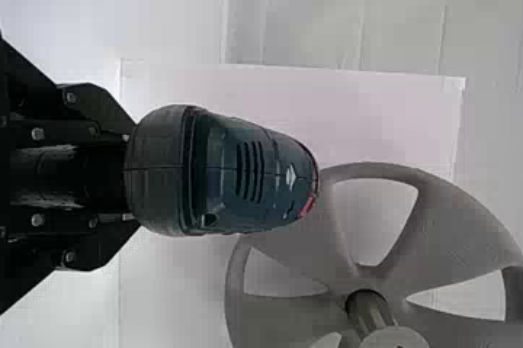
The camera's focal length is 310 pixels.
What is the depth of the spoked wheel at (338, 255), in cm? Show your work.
Actual size ~ 26.0 cm
Edge pixels: (233, 255), (522, 255)
Size in the image = 522 - 233 = 289 px
Distance from the camera = focal length * actual size / size in the image = 310 * 26.0 / 289 = 27.9 cm
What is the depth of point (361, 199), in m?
0.376
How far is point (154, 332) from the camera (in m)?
0.409
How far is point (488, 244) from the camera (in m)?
0.261
